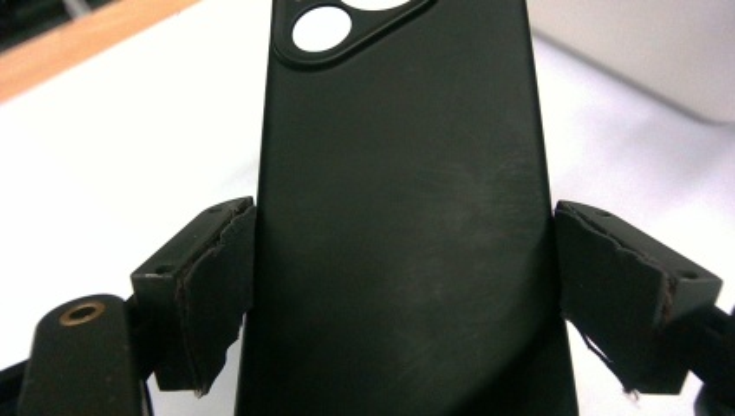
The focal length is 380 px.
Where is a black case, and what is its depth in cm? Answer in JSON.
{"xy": [406, 325], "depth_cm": 7.9}
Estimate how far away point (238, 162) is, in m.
0.23
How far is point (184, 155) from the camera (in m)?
0.23
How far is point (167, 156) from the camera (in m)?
0.23
